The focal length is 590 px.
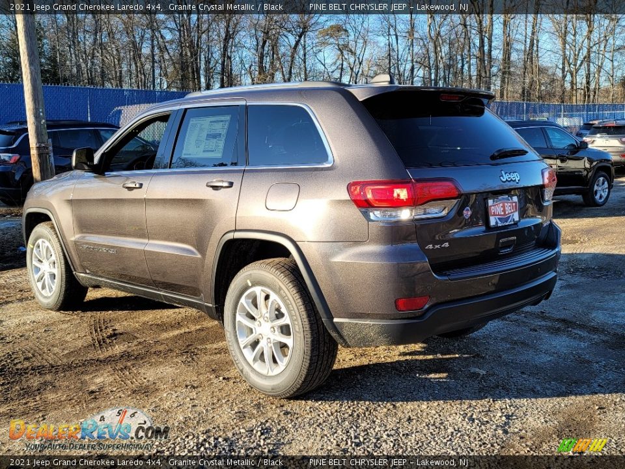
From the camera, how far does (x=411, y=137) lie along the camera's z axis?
3328 mm

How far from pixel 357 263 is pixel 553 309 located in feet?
9.50

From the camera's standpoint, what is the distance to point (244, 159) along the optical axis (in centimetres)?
375

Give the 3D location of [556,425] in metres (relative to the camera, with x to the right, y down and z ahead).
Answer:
(1.29, 1.01, 3.13)

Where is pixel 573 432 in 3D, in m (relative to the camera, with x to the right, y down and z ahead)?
(1.35, 1.02, 3.06)

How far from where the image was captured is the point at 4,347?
446 cm

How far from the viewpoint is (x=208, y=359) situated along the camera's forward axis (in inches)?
164

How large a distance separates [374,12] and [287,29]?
7.18 metres

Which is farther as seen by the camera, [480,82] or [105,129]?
[480,82]

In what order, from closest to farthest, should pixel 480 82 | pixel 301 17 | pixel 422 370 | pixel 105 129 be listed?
pixel 422 370
pixel 105 129
pixel 301 17
pixel 480 82

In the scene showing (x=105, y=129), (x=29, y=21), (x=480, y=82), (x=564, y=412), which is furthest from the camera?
(x=480, y=82)

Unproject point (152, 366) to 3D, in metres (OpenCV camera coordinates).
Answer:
(-1.09, 0.90, 4.03)

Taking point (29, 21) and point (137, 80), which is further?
point (137, 80)

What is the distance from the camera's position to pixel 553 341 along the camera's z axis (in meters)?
4.39

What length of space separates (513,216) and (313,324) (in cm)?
136

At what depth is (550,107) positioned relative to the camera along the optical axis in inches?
1346

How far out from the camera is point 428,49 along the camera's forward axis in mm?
44500

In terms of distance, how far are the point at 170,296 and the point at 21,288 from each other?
3.04 meters

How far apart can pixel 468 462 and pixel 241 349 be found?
58.7 inches

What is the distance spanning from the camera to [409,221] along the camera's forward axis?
3.03m

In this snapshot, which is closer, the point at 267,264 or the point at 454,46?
the point at 267,264

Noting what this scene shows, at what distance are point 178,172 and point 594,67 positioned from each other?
5400 centimetres

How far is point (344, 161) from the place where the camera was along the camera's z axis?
3219mm
